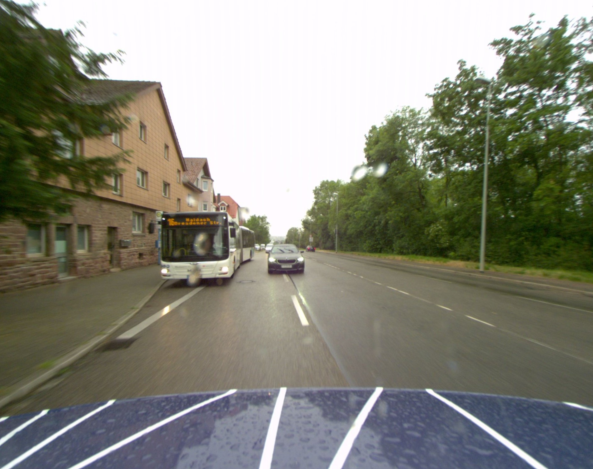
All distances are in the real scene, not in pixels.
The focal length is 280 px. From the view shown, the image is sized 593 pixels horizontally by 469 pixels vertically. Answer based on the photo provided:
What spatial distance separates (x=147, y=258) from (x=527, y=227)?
23.1m

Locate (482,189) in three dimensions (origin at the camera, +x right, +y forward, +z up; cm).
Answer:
(1142, 1822, 276)

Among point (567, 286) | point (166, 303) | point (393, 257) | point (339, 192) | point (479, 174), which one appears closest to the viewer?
point (166, 303)

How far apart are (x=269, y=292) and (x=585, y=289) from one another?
11.4m

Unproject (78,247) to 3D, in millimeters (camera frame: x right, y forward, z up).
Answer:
(-9096, 11415, -553)

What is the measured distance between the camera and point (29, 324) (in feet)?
17.8

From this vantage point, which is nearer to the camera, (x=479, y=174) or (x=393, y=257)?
(x=479, y=174)

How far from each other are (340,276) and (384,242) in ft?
85.0

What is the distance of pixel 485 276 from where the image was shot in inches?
566

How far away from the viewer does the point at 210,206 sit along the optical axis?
38094 mm

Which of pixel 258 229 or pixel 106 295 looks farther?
pixel 258 229

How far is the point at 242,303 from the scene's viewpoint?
799 cm

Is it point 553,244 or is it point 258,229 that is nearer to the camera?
point 553,244

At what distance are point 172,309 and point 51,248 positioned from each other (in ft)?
19.5

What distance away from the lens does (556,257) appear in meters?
15.6

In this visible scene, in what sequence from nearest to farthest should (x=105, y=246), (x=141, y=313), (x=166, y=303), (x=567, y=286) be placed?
(x=141, y=313) < (x=166, y=303) < (x=567, y=286) < (x=105, y=246)

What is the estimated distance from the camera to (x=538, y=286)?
11510mm

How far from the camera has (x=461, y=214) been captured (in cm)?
2379

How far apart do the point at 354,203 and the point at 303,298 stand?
4117 centimetres

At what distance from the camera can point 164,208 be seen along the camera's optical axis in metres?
19.6

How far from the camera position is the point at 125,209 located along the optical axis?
14.5 m

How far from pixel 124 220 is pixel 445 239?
942 inches

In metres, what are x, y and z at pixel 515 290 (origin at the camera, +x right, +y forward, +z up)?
(7.85, 10.52, -2.03)
